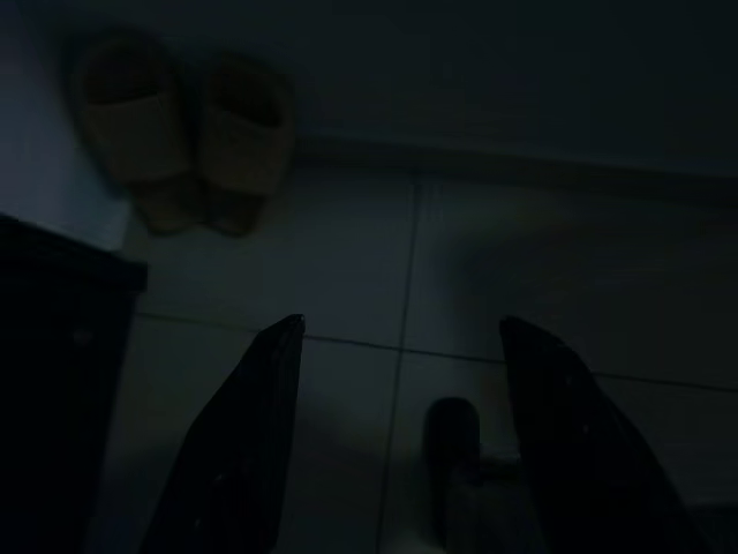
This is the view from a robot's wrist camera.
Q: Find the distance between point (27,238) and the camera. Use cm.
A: ~41.8 cm
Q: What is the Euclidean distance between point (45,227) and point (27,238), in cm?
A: ~7.4 cm
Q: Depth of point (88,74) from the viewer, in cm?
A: ~45.6 cm
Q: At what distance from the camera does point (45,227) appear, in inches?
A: ~19.0 in
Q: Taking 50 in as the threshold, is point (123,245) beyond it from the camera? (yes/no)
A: no
